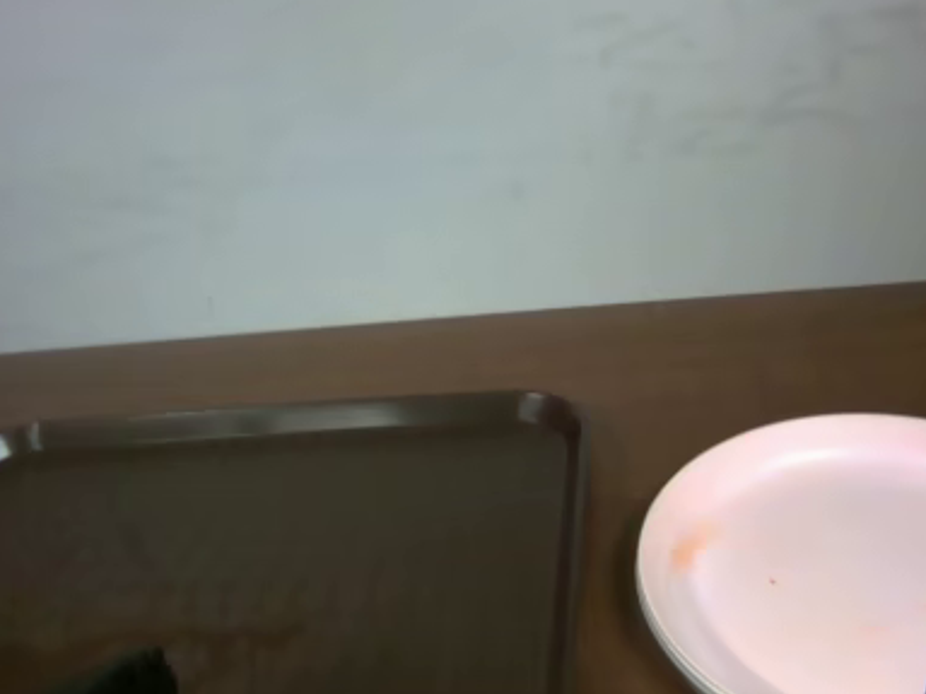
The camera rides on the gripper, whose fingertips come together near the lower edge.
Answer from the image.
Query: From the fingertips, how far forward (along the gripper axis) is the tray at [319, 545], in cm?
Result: 25.7 cm
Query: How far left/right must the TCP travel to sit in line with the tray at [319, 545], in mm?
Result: 116 mm left
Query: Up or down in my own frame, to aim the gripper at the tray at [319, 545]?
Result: down
